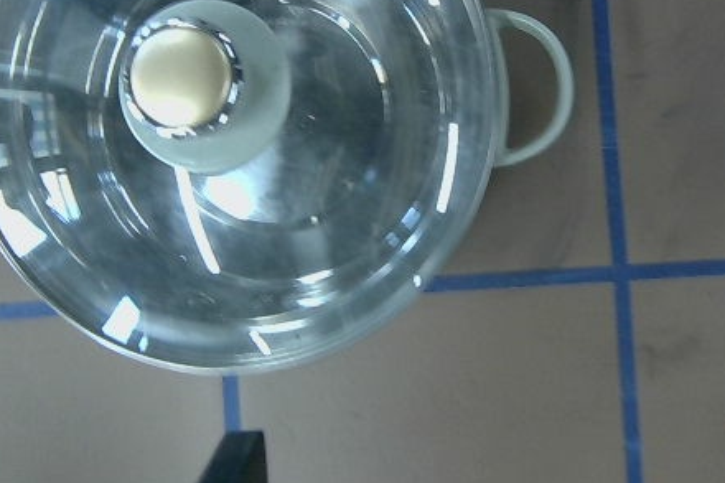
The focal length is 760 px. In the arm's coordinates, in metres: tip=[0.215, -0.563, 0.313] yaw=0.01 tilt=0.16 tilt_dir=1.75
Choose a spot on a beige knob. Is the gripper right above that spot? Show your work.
Beige knob: at (182, 68)
Going straight down, the gripper lands at: (473, 288)
Offset right in the image ≈ -0.104 m
Offset up in the image ≈ 0.100 m
Image right, in the arm's axes = (cos(yaw), sin(yaw)) = (cos(0.01), sin(0.01)) = (1.000, 0.010)
Image up, in the arm's axes = (-sin(yaw), cos(yaw)) = (-0.010, 1.000)
Move = offset right · image right + offset up · image up = -0.104 · (1.000, 0.010) + 0.100 · (-0.010, 1.000) = (-0.105, 0.099) m
Goal = tip + move = (0.215, -0.563) + (-0.105, 0.099) = (0.110, -0.464) m
Length of the move = √((-0.105)² + 0.099²) = 0.144 m
Lined up (within 0.02 m)? 0.144 ≥ 0.02, so no
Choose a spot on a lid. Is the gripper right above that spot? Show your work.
Lid: at (229, 109)
Going straight down, the gripper lands at: (473, 288)
Offset right in the image ≈ -0.089 m
Offset up in the image ≈ 0.086 m
Image right, in the arm's axes = (cos(yaw), sin(yaw)) = (cos(0.01), sin(0.01)) = (1.000, 0.010)
Image up, in the arm's axes = (-sin(yaw), cos(yaw)) = (-0.010, 1.000)
Move = offset right · image right + offset up · image up = -0.089 · (1.000, 0.010) + 0.086 · (-0.010, 1.000) = (-0.090, 0.085) m
Goal = tip + move = (0.215, -0.563) + (-0.090, 0.085) = (0.125, -0.478) m
Length of the move = √((-0.090)² + 0.085²) = 0.124 m
Lined up (within 0.02 m)? 0.124 ≥ 0.02, so no
